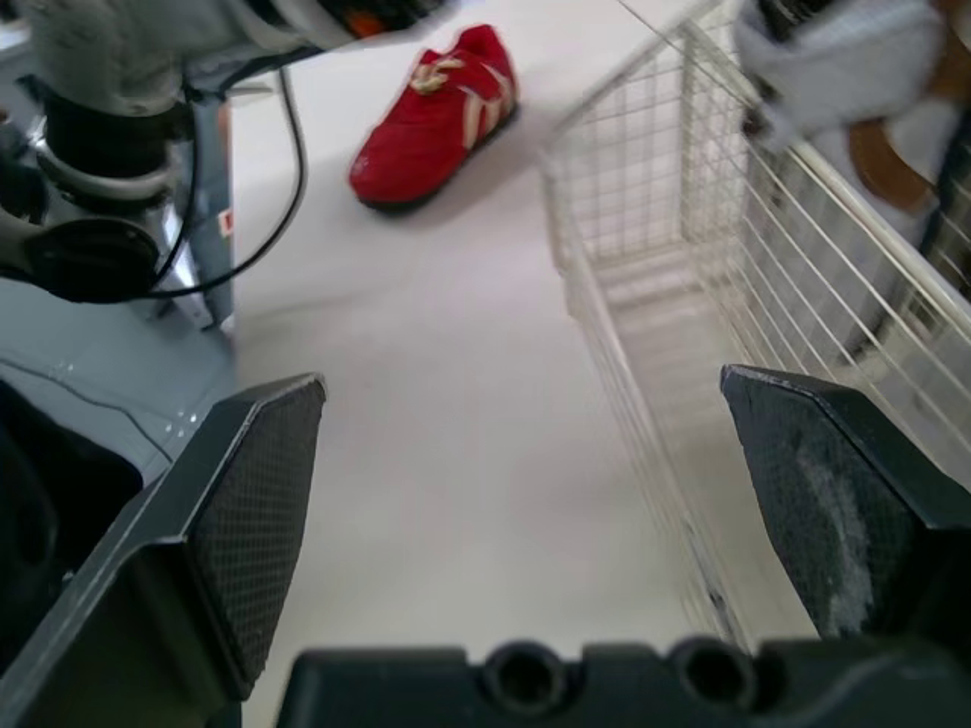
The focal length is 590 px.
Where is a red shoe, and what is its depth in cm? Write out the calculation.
Position in the image: (439, 109)
Edge pixels: (356, 195), (504, 47)
Apparent size = √((504 - 356)² + (195 - 47)²) = 209 px
True size ≈ 15.5 cm
Depth = focal length × true size / apparent size = 590 × 15.5 / 209 = 43.8 cm
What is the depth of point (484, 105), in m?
0.42
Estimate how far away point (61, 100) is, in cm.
26.8
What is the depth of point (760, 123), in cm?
17.8
